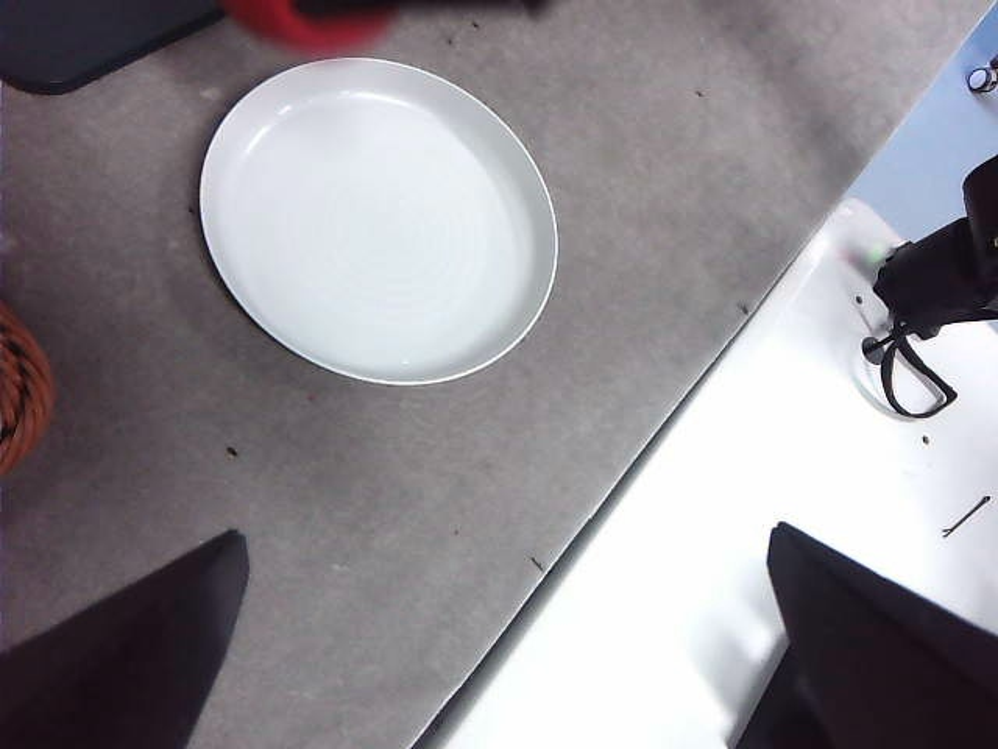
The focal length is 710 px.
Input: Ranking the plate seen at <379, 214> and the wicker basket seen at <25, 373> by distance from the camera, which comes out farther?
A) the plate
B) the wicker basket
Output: A)
